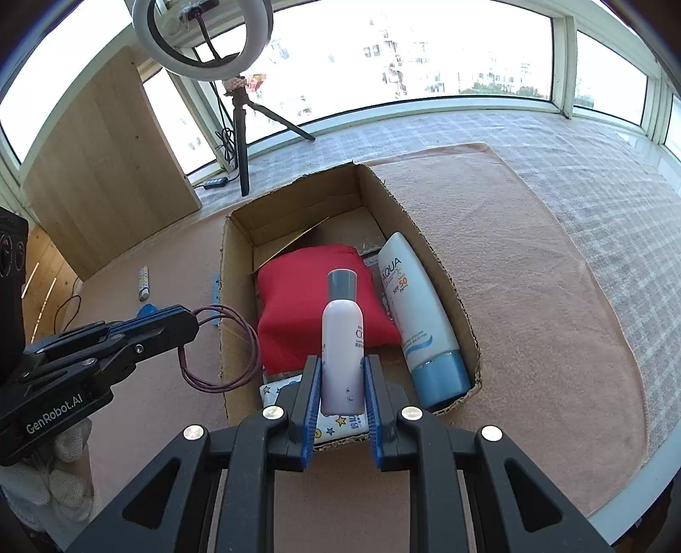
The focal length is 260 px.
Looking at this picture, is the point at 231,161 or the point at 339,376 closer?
the point at 339,376

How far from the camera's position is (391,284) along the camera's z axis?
8.13 inches

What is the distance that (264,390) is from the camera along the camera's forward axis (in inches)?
7.39

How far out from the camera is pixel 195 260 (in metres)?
0.36

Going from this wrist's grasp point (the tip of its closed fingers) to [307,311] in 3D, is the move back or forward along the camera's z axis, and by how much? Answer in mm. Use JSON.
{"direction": "forward", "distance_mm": 64}

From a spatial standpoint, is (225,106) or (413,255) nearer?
(413,255)

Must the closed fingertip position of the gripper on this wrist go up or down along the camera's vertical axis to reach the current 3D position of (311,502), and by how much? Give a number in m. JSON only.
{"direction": "down", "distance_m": 0.130}

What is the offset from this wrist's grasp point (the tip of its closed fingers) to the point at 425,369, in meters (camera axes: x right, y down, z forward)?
(0.055, 0.013, 0.035)

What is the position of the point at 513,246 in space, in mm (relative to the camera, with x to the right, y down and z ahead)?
(186, -53, 238)

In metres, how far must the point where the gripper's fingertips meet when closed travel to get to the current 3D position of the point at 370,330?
0.06

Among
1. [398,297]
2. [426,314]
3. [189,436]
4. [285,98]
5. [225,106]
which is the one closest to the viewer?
[189,436]

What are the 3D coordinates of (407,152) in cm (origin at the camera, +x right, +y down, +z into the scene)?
(10.8, -23.5, 37.7)

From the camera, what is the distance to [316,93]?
44.1 centimetres

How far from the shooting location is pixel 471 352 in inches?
5.77

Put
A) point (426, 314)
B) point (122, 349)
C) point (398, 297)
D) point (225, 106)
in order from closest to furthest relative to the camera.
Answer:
point (122, 349)
point (426, 314)
point (398, 297)
point (225, 106)

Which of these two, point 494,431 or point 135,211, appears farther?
point 135,211

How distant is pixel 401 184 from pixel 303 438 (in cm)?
33.5

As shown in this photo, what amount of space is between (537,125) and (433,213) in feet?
1.47

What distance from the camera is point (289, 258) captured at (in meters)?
0.24

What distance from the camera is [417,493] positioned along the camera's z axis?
0.05 meters

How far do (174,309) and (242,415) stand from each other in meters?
0.10

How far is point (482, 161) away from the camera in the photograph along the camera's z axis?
0.32 m

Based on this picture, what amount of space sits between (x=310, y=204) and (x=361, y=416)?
0.24 m

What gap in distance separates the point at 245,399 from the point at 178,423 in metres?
0.13

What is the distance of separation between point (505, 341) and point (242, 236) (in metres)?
0.30

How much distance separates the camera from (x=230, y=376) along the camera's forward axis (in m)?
0.18

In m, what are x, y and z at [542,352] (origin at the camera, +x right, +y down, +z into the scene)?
(0.176, 0.050, 0.177)
